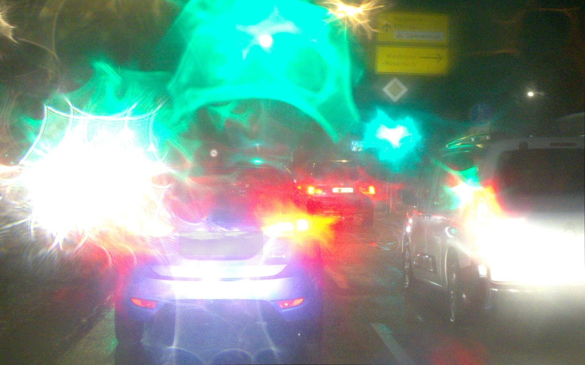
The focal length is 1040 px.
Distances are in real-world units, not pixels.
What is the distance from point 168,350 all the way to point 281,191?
57.6 inches

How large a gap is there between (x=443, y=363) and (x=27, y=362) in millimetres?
3373

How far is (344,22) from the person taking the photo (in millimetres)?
32544

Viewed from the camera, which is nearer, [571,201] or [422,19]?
[571,201]

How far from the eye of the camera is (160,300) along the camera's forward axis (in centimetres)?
791

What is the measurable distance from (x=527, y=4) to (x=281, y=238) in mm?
21909

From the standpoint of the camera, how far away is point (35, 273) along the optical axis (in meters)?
13.3

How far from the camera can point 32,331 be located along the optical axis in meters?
8.68

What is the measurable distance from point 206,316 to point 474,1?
26101 mm

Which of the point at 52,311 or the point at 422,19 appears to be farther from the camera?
the point at 422,19

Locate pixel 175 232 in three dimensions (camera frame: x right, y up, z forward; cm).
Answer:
(-88, -40, 793)

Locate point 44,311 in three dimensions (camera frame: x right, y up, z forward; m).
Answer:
(-2.27, -1.22, 9.63)

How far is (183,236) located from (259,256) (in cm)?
60

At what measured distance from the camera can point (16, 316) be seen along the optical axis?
939 centimetres

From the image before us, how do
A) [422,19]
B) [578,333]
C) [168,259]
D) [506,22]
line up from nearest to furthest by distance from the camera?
[168,259]
[578,333]
[506,22]
[422,19]

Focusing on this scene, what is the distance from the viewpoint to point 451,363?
867 cm

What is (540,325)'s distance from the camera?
8.71 m

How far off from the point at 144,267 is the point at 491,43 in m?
22.1

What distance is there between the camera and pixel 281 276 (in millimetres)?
7955

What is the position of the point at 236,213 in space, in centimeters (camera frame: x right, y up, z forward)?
(-41, -26, 793)

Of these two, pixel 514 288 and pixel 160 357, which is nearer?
pixel 160 357

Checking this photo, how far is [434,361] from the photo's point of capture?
27.1 ft

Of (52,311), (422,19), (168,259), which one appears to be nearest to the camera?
(168,259)
